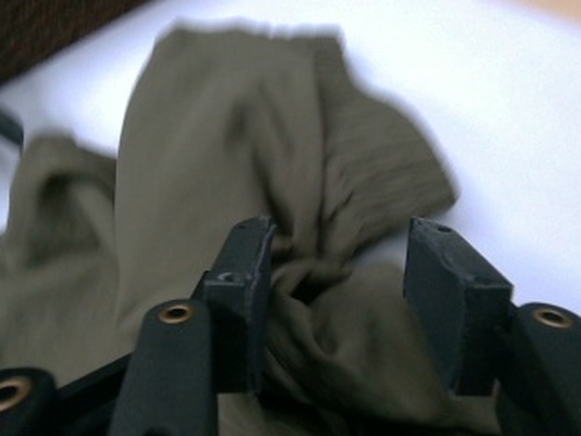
* **est. distance the folded cloth @ column 216, row 155 to the spot at column 202, row 240:** 2 inches
* **the folded cloth @ column 216, row 155 range from camera:** 8 inches
* **depth difference (the spot at column 202, row 240 farther than the spot at column 489, row 275):** 5 inches
